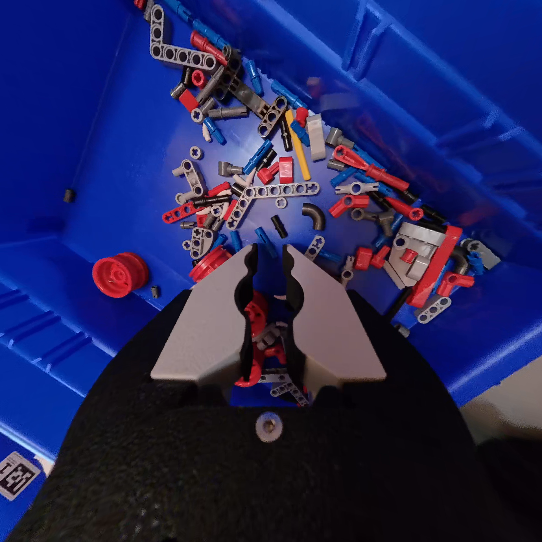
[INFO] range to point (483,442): 19 cm
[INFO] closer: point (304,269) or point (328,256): point (304,269)
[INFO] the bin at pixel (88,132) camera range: 15 cm
